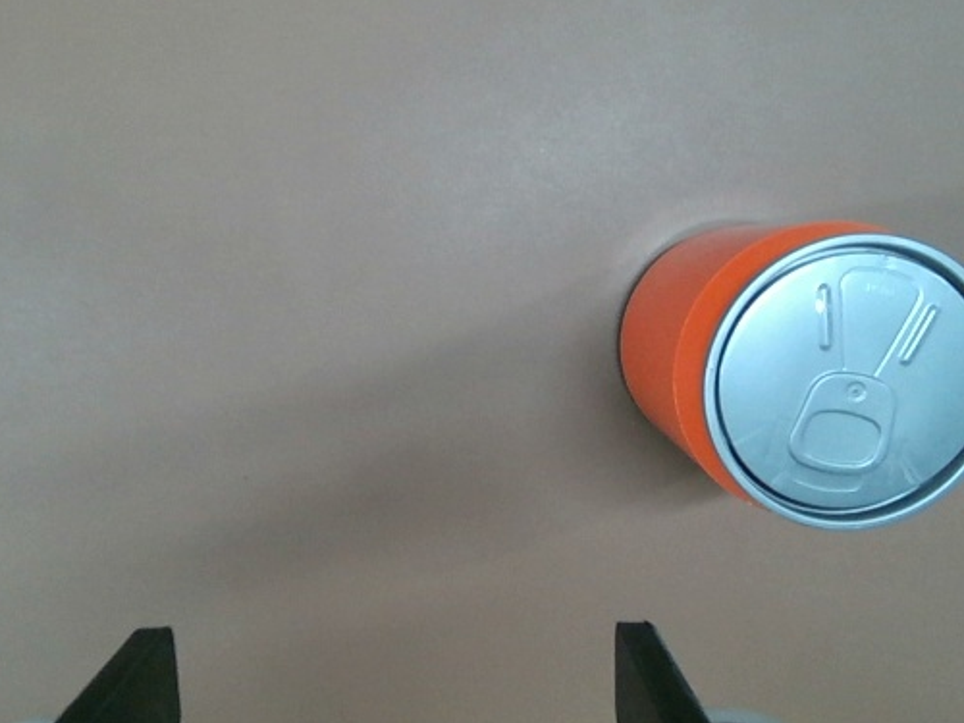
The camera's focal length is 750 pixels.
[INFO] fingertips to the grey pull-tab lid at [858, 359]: 13.9 inches
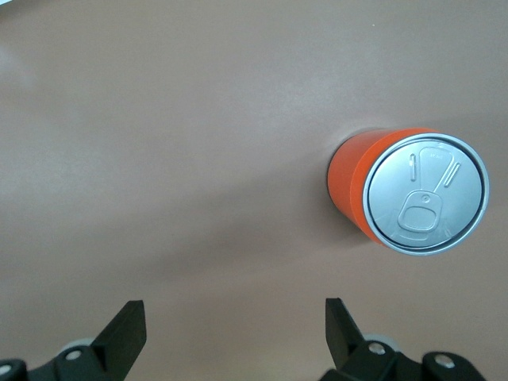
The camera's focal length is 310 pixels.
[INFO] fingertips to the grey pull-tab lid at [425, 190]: 13.8 inches
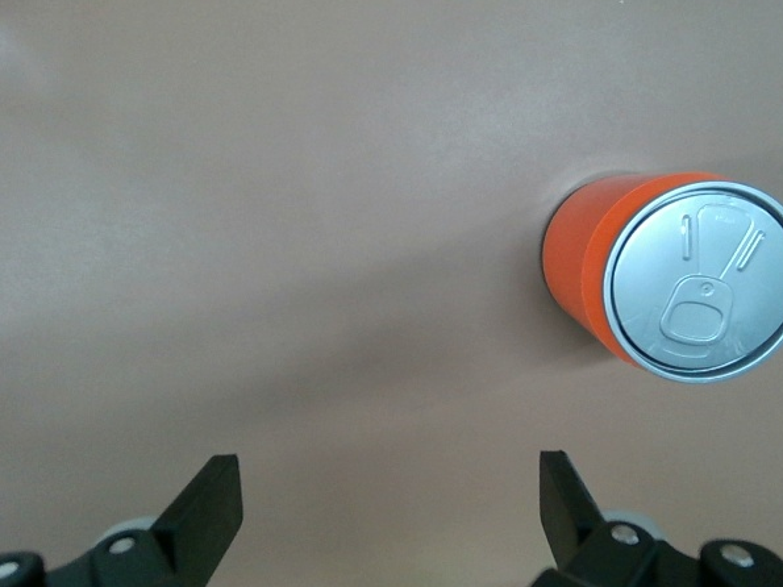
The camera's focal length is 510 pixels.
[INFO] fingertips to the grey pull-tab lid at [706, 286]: 13.9 inches
